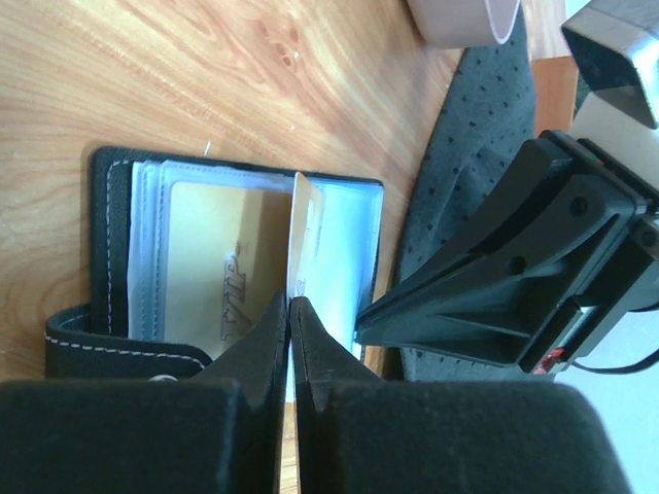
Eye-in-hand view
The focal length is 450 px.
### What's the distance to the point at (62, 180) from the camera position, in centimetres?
10.5 centimetres

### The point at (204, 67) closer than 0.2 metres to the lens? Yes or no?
yes

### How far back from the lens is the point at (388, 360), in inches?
10.9 inches

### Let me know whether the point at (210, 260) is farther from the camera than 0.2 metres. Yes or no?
no

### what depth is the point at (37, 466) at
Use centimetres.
2.9 centimetres

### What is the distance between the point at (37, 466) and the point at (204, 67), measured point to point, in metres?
0.133 metres

